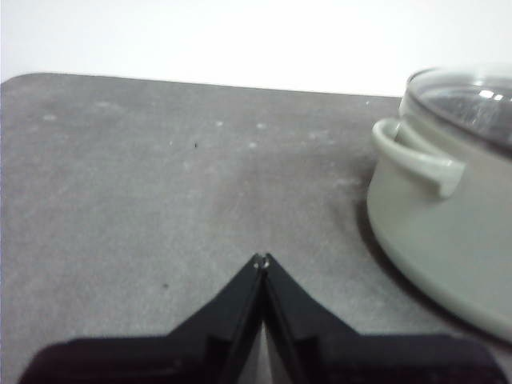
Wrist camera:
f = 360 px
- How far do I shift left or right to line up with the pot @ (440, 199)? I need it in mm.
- right 118 mm
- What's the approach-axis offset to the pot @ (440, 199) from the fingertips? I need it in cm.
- 11.0 cm
